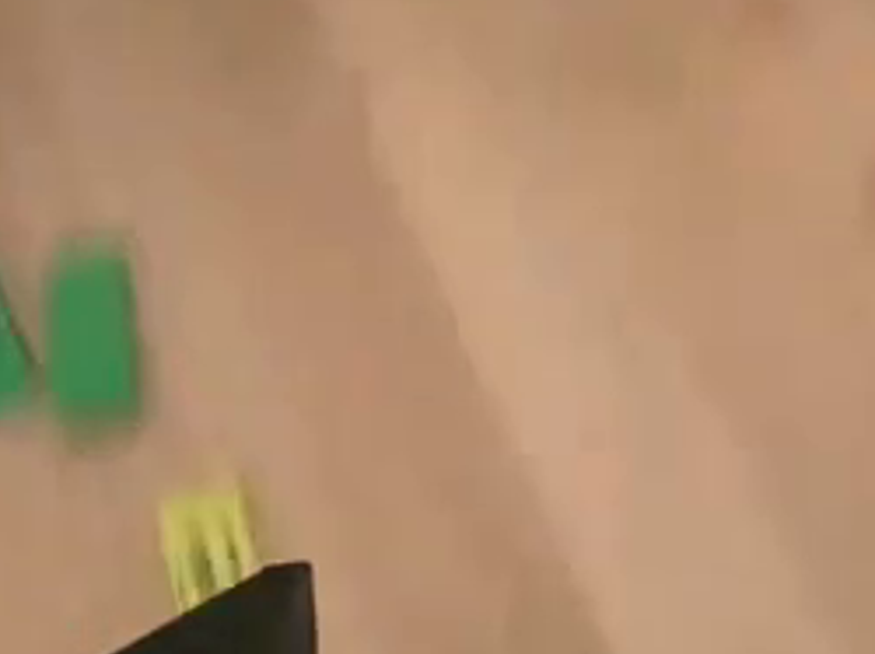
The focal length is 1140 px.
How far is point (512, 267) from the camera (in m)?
0.289
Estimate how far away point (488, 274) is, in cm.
28.9
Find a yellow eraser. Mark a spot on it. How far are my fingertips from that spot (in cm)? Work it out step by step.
Where the fingertips would meet: at (629, 605), depth ≈ 10.9 cm
Yellow eraser: at (208, 536), depth ≈ 26.9 cm
Forward = object depth − fingertip depth = 26.9 − 10.9 = 16.0 cm
Right of the fingertips ≈ -8.4 cm
Down from the fingertips ≈ 1.1 cm
Distance = √(forward² + right² + down²) = √(16.0² + (-8.4)² + 1.1²) = 18.1 cm
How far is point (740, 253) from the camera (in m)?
0.287
